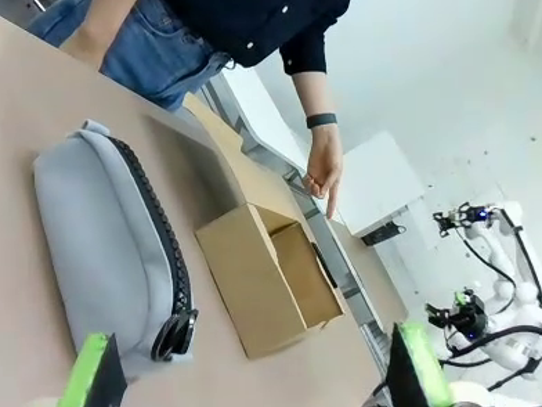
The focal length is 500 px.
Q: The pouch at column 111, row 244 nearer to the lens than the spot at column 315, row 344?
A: yes
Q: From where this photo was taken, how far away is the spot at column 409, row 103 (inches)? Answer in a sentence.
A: The range from the camera to the spot at column 409, row 103 is 145.1 inches.
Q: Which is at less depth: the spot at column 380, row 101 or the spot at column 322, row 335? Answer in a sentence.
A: Between the spot at column 380, row 101 and the spot at column 322, row 335, the one more in the foreground is the spot at column 322, row 335.
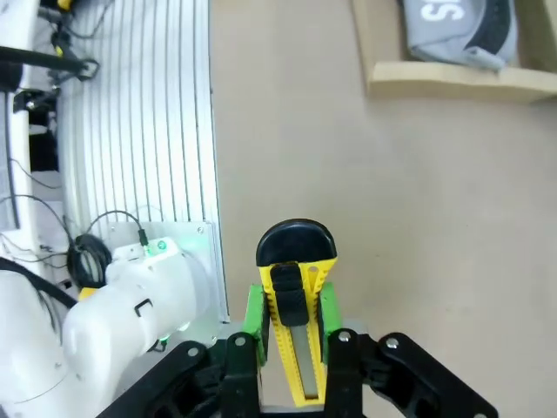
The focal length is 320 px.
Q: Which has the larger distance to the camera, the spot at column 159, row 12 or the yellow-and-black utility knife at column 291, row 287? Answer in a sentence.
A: Of the pair the spot at column 159, row 12 and the yellow-and-black utility knife at column 291, row 287, the one farther out is the spot at column 159, row 12.
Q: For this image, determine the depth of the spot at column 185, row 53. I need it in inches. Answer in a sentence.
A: Relative to the camera, the spot at column 185, row 53 sits at a depth of 19.1 inches.
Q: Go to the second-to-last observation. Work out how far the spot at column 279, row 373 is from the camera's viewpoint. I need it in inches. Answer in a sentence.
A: The spot at column 279, row 373 appears at a camera distance of 26.6 inches.
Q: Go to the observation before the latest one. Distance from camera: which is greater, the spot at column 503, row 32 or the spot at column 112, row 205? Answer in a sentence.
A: Depth comparison of the spot at column 503, row 32 and the spot at column 112, row 205: the farther is the spot at column 503, row 32.
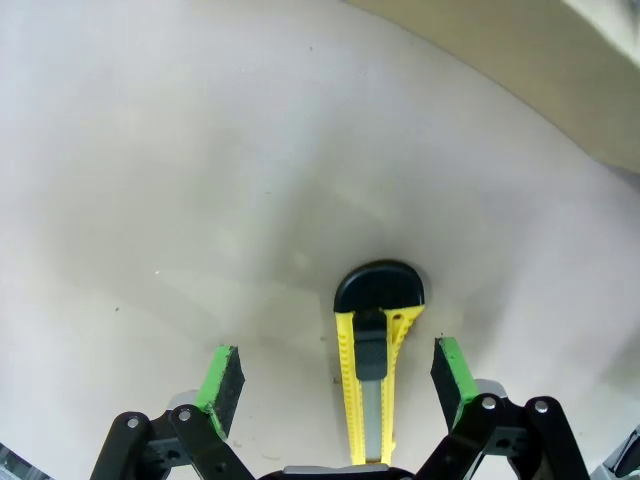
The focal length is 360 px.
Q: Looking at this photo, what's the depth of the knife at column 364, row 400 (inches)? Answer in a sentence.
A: The distance from the camera to the knife at column 364, row 400 is 6.5 inches.
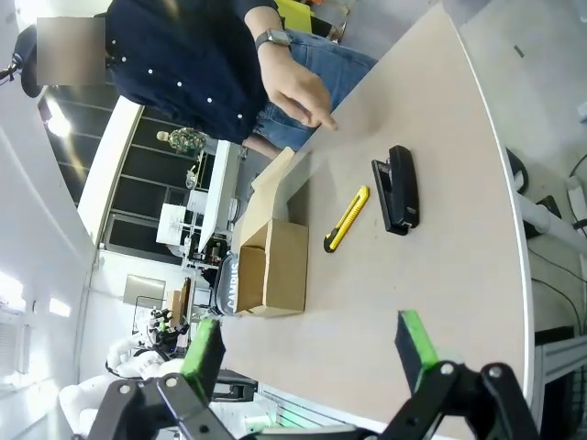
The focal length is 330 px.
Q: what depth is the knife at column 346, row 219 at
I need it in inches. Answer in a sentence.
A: From the look of it, the knife at column 346, row 219 is 21.6 inches from the camera.
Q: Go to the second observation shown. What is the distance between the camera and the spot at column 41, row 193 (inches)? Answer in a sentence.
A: The scene depth at the spot at column 41, row 193 is 22.4 inches.
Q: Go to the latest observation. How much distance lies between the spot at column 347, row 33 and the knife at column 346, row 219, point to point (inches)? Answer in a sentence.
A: The straight-line distance between the spot at column 347, row 33 and the knife at column 346, row 219 is 107.2 inches.
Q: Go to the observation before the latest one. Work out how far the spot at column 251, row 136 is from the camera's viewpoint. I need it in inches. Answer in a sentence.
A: The z-distance from the camera to the spot at column 251, row 136 is 5.1 inches.
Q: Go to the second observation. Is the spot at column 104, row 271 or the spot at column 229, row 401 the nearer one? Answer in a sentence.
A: The nearer to the camera, of the spot at column 104, row 271 and the spot at column 229, row 401, is the spot at column 229, row 401.
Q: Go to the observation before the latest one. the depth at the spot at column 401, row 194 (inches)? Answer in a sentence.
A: The distance between the lens and the spot at column 401, row 194 is 5.4 inches.
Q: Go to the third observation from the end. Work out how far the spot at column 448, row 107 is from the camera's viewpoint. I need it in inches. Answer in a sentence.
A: The spot at column 448, row 107 is at a depth of 10.8 inches.
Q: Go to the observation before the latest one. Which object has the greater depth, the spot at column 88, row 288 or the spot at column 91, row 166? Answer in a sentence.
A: Of the spot at column 88, row 288 and the spot at column 91, row 166, the more distant from the viewpoint is the spot at column 88, row 288.
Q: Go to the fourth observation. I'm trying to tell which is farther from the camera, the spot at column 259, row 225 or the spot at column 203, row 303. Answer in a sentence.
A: Between the spot at column 259, row 225 and the spot at column 203, row 303, the greater distance from the camera belongs to the spot at column 203, row 303.
